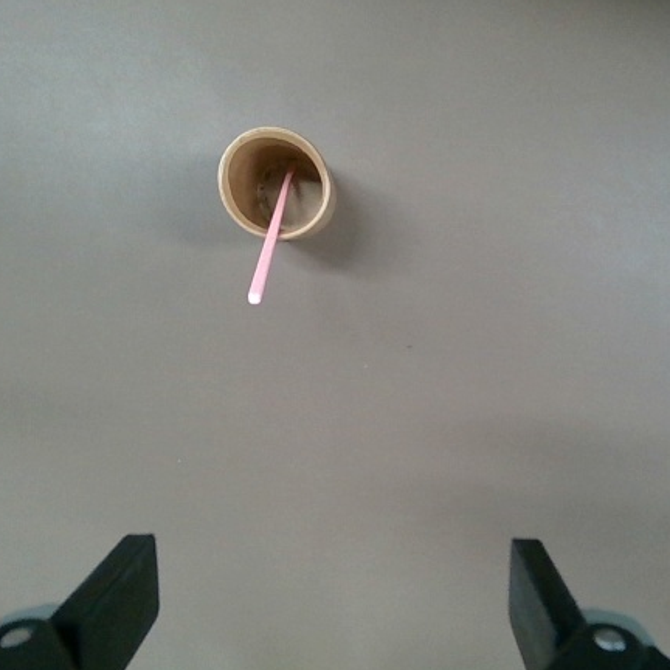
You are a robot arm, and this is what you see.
What's the approach distance from the fingertips to the chopstick at <270, 248>? A rough figure will do. Don't use digits.
Two hundred seventy-one millimetres.

Measured only along the gripper's pointing direction, how far away from the fingertips is the tan cup at <273, 183>? A rough figure will do. Don't use digits.
Three hundred ninety-nine millimetres.

Give me the in-plane correction for aiming the gripper at the tan cup at <273, 183>. A rough figure will do. Don't use digits.
Left by eighty-one millimetres / up by one hundred fifty-one millimetres.

Up or down, and how much, to bring the fingers in line with the chopstick at <270, 248> in the wrist camera picture? A rough figure will do. Don't use digits.
Up by eighty-nine millimetres.

How far to the side of the end effector does the chopstick at <270, 248> lie? A rough figure will do. Don't use digits.
Left by sixty-three millimetres.

